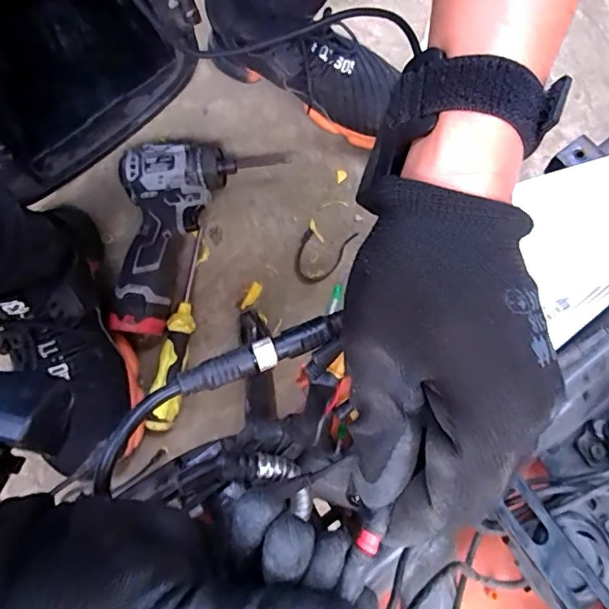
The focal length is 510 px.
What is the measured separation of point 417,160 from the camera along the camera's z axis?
0.181 m

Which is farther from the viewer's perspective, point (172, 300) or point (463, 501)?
point (172, 300)

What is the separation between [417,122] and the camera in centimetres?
18.3

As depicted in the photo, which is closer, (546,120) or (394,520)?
(546,120)

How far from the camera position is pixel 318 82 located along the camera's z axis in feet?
1.672

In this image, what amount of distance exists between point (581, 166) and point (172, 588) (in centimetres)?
29.3

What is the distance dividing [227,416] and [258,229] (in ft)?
0.652

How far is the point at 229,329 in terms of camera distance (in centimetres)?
56.7

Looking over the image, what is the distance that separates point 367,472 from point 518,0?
18.0 centimetres

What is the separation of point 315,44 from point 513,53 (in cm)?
38.8

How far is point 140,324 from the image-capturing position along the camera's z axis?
20.80 inches

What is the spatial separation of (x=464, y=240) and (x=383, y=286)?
32 millimetres

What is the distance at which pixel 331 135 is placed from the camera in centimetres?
57.9

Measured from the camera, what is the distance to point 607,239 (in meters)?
0.287

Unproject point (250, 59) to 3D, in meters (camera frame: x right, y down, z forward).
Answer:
(-0.059, -0.269, 0.533)

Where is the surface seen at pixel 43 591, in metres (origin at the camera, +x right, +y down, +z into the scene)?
(-0.073, 0.080, 0.170)

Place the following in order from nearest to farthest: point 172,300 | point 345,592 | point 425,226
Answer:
point 425,226 → point 345,592 → point 172,300

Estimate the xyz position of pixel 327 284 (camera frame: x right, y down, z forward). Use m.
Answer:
(0.027, -0.025, 0.557)

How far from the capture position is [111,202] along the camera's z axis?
1.969 feet

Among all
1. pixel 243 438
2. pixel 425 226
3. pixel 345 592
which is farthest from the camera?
pixel 243 438

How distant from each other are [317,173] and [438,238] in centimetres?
43.0

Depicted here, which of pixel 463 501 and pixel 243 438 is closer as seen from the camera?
pixel 463 501

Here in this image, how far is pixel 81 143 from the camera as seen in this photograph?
58.7cm
